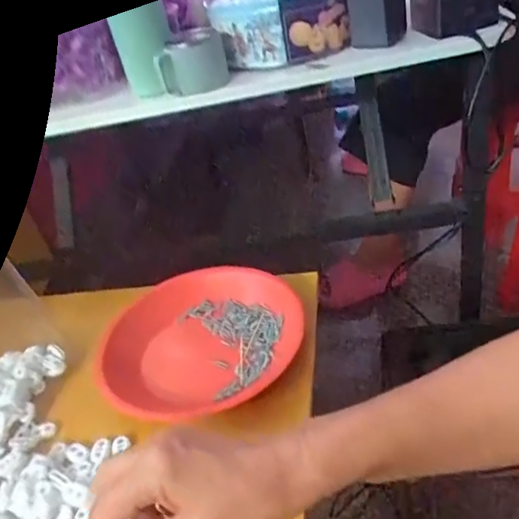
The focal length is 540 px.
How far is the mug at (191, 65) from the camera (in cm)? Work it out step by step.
Endpoints: (156, 70), (225, 53)
True size ≈ 8.8 cm
Size in pixels = √((225 - 156)² + (70 - 53)²) = 71 px
Depth = focal length × true size / size in pixels = 540 × 8.8 / 71 = 66.9 cm
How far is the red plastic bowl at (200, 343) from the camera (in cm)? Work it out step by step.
Endpoints: (95, 379), (304, 310)
True size ≈ 21.7 cm
Size in pixels = √((304 - 95)² + (379 - 310)²) = 220 px
Depth = focal length × true size / size in pixels = 540 × 21.7 / 220 = 53.3 cm
